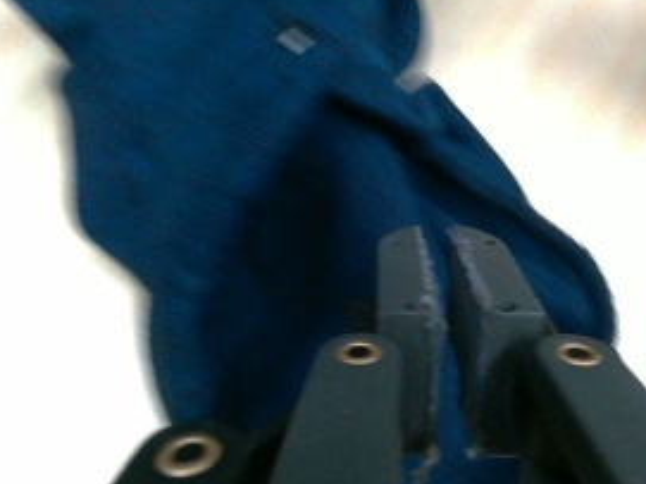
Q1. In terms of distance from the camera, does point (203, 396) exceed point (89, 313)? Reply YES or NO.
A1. NO

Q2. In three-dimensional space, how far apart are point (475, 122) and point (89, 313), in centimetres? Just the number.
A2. 17.9

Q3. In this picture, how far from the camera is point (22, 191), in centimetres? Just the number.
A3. 22.3

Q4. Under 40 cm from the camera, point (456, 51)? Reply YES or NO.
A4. YES

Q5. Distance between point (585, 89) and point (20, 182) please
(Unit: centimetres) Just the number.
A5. 25.9

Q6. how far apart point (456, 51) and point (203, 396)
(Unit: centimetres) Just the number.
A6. 20.2

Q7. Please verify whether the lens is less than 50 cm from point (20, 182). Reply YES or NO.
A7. YES

